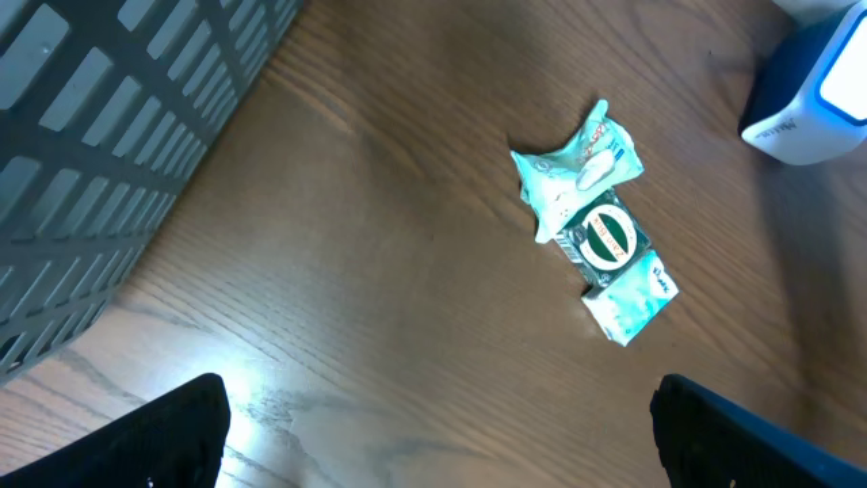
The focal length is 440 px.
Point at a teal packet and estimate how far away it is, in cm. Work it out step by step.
Position in the image: (566, 175)
Endpoints: (523, 199), (630, 138)
Size in pixels = √((630 − 523)² + (199 − 138)²) = 123 px
True size ≈ 10.5 cm
Distance = focal length × true size / size in pixels = 440 × 10.5 / 123 = 37.6 cm
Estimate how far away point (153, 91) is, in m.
0.188
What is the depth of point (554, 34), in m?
0.391
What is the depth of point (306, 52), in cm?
34.0
